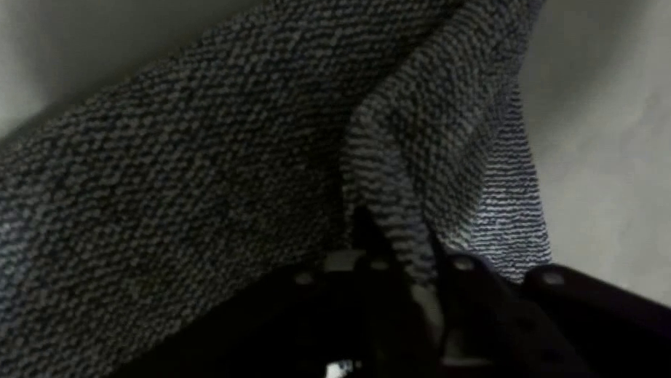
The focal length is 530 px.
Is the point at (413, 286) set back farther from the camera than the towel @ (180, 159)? no
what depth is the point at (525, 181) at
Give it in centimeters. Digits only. 23.1
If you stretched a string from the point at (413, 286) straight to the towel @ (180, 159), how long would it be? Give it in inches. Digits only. 3.3
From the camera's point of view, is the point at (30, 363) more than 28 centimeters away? no
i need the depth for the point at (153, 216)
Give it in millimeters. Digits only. 164
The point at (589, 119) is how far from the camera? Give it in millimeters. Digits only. 306
